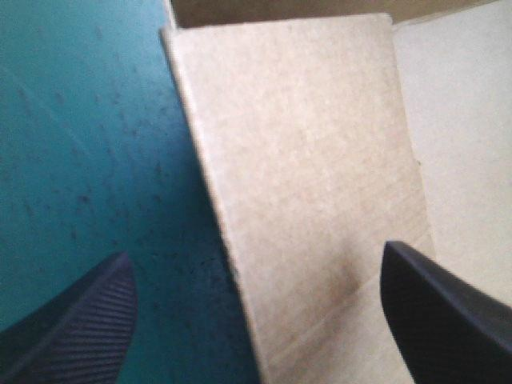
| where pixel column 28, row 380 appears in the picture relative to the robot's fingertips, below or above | Below. |
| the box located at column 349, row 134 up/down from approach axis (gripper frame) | Up 1.5 in. |
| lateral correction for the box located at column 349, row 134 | Right. |
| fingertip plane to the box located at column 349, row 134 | 1.0 in. |
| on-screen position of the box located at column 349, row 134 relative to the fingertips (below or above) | Above. |
